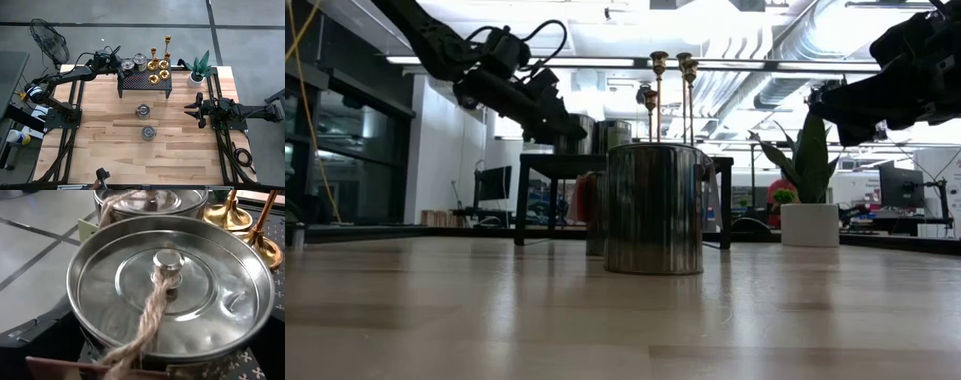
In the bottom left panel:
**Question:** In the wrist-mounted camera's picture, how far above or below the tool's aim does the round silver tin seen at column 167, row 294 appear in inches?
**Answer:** up by 0.7

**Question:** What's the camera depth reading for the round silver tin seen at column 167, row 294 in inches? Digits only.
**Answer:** 3.5

